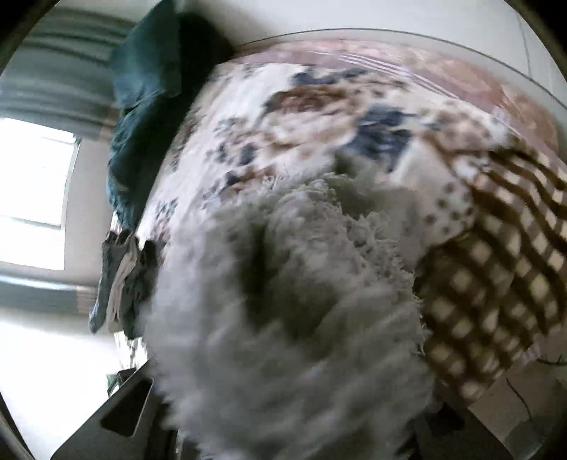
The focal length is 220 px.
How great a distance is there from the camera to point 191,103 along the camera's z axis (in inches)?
24.94

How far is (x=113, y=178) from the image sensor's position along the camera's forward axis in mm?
619

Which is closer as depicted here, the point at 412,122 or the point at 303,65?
the point at 412,122

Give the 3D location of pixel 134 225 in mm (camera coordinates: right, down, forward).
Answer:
(-598, -57, 750)

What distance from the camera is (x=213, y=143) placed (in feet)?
1.474

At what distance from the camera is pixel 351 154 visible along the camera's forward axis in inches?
9.19

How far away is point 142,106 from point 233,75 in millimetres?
398

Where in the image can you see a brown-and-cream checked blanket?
(496, 283)

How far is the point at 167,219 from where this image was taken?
0.540 m

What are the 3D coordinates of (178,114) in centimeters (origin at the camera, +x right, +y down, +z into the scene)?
(-36.7, -45.1, 62.9)

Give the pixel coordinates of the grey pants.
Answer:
[291, 318]

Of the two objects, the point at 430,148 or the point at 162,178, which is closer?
the point at 430,148

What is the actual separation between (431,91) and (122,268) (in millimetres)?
735

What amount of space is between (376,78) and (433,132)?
13.0 cm

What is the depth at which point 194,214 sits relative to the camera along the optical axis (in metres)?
0.440

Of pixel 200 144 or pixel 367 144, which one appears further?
pixel 200 144

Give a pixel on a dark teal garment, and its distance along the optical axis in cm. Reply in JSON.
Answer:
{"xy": [149, 88], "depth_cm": 53.1}

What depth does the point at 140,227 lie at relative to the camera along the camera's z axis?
0.718 metres

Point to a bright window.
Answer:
(32, 197)

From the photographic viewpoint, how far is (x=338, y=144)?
248 millimetres

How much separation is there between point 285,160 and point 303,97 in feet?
0.403
